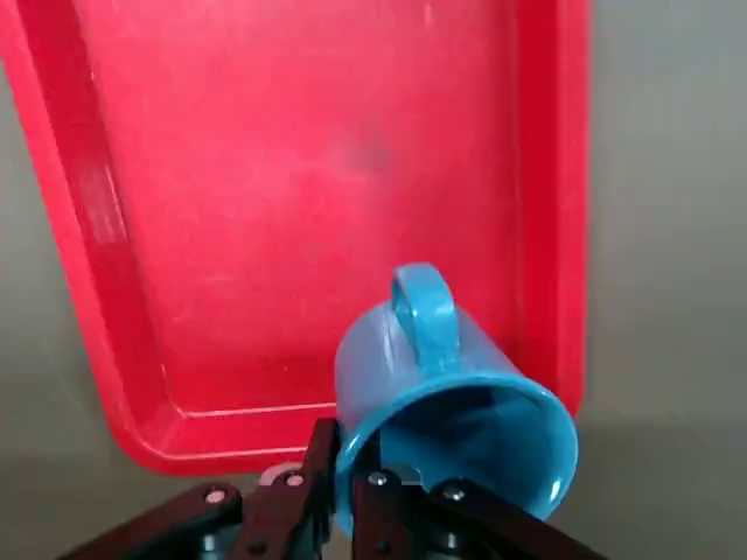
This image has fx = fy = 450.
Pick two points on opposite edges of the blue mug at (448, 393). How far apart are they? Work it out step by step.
Real size: about 6.3 cm
Opposite edges: (336, 402), (541, 386)
Size in the image = sqrt((541 - 336)^2 + (402 - 386)^2) = 206 px
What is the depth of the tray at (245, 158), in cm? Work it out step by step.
Real size: about 26.1 cm
Opposite edges: (55, 236), (585, 236)
Size in the image = 585 - 55 = 530 px
Depth = focal length * real size / size in the image = 450 * 26.1 / 530 = 22.2 cm
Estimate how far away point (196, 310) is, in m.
0.262
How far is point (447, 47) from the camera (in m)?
0.223
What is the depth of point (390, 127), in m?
0.234
